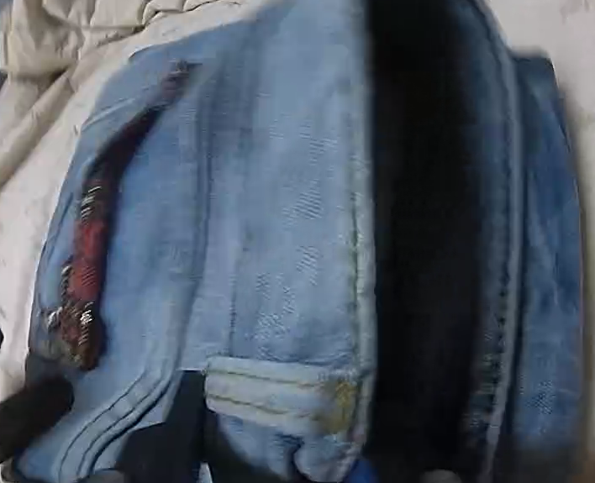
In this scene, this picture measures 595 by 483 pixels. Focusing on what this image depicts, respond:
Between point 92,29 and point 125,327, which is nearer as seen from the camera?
point 125,327

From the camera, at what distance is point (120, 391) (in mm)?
150

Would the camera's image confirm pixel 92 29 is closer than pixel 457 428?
No

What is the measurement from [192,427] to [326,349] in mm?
31

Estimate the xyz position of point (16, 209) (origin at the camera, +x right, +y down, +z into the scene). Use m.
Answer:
(-0.220, -0.026, 0.363)

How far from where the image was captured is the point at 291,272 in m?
0.105

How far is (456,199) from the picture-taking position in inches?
5.18

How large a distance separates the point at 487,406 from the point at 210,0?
39.7 cm

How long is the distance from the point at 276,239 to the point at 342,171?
2.1 cm

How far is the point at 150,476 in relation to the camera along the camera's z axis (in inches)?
3.14

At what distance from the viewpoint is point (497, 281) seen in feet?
0.419

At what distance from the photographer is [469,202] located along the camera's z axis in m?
0.132

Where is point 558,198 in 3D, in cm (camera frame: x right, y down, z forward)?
(7.7, -1.3, 13.9)

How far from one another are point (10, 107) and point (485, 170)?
0.471m

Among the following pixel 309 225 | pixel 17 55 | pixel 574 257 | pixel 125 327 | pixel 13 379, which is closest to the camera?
pixel 309 225

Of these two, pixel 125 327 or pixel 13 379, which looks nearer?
pixel 125 327

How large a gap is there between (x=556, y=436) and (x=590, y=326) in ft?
0.116

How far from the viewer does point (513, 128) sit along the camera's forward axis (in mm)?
133

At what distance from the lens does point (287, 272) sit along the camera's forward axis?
0.346 ft

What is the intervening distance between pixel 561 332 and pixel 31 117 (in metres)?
0.457

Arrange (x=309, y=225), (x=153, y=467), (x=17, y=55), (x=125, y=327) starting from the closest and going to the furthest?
(x=153, y=467) → (x=309, y=225) → (x=125, y=327) → (x=17, y=55)

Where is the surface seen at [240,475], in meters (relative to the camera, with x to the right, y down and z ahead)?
(-0.011, 0.049, 0.101)

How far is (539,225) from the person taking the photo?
136 millimetres
